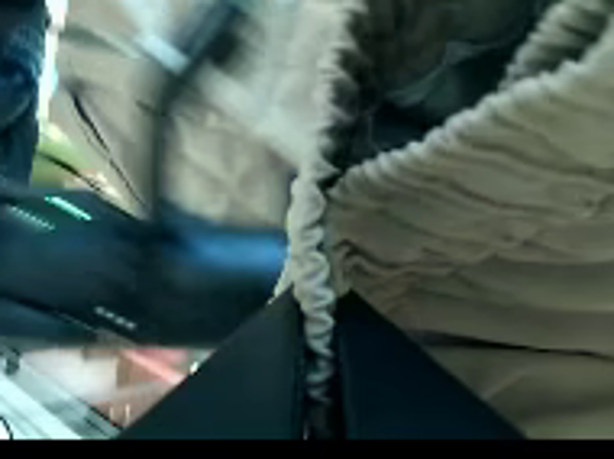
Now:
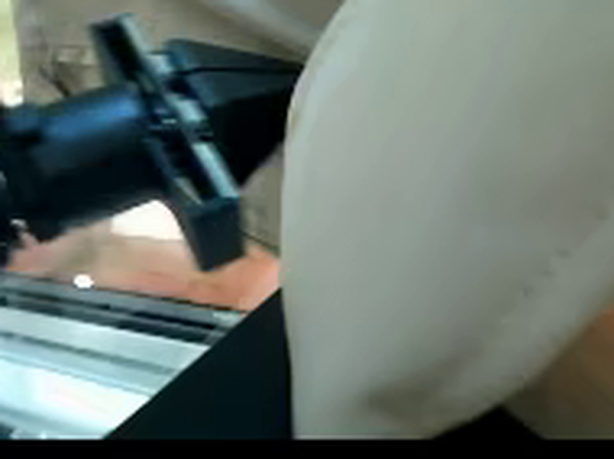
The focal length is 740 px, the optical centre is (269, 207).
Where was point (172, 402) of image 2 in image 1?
on the gripper
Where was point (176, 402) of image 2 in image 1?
on the gripper
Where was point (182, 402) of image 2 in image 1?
on the gripper
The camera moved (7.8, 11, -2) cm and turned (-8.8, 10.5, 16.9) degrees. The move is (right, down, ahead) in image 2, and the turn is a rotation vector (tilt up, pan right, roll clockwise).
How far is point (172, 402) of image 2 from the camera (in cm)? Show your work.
In image 1: it moves with the camera, so can't triangulate
Estimated depth ≈ 11.2 cm
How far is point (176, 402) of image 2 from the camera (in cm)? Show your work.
In image 1: it moves with the camera, so can't triangulate
Estimated depth ≈ 11.2 cm
